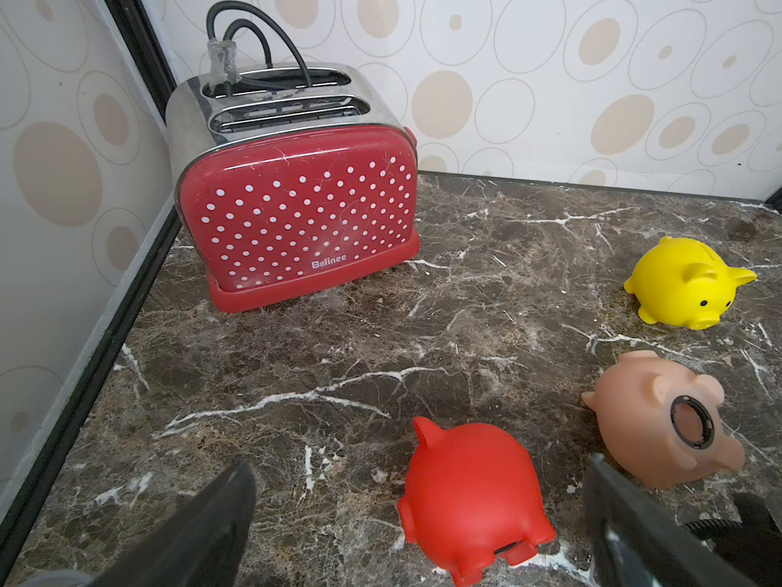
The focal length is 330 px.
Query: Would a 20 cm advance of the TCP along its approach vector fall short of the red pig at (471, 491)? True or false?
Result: False
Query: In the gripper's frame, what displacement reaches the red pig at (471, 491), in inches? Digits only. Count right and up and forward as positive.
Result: [+1.6, -5.8, +3.8]
